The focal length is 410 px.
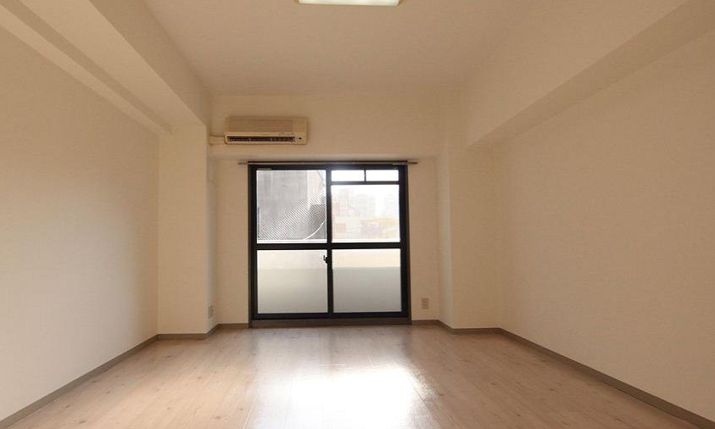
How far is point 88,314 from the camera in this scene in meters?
3.12

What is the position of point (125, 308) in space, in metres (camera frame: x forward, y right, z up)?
(3.75, -2.23, -0.90)

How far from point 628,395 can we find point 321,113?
406 cm

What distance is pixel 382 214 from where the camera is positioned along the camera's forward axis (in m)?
5.46

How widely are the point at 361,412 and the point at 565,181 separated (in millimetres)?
2609

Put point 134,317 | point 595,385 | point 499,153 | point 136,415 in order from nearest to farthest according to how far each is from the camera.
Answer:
point 136,415 < point 595,385 < point 134,317 < point 499,153

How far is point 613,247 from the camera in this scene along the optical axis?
3099 millimetres

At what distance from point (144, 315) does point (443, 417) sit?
128 inches

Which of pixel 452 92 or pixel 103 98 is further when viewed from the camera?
pixel 452 92

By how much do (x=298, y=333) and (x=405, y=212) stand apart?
2076mm

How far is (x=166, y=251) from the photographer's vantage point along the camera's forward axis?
4.56 meters

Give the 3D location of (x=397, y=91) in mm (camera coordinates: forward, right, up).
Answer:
(5075, 460, 1496)

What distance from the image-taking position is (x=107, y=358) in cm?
339

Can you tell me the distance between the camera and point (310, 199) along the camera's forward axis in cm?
539

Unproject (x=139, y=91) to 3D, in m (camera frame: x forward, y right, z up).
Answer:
(3.56, -1.96, 1.09)

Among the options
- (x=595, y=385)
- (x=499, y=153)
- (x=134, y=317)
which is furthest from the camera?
(x=499, y=153)

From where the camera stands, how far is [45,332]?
2581mm

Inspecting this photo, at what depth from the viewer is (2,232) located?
7.38 ft

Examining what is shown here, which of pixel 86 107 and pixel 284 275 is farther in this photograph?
pixel 284 275

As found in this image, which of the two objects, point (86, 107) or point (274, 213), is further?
point (274, 213)

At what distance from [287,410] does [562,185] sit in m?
2.95

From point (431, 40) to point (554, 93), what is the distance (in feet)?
4.04

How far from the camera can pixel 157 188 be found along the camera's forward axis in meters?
4.54
